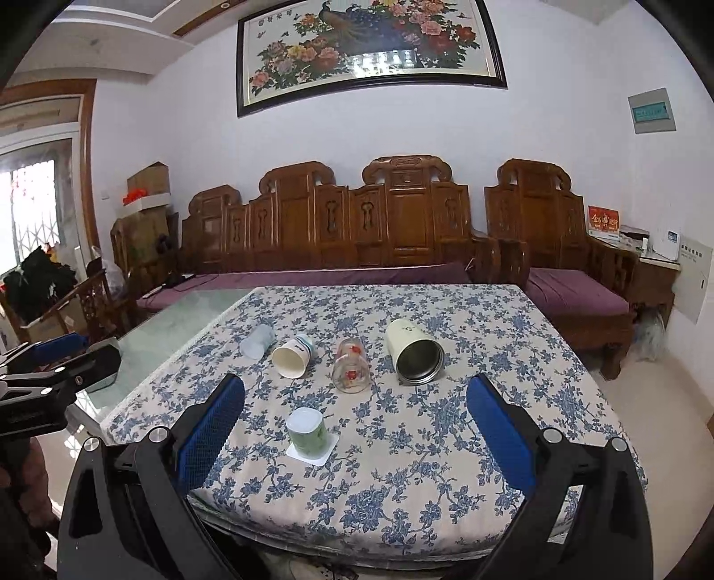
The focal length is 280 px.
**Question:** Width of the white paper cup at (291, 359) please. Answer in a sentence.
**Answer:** My estimate is 9 centimetres.

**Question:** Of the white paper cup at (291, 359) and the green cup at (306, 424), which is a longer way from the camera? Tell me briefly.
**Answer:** The white paper cup, by depth.

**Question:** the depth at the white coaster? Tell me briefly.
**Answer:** About 35 centimetres from the camera.

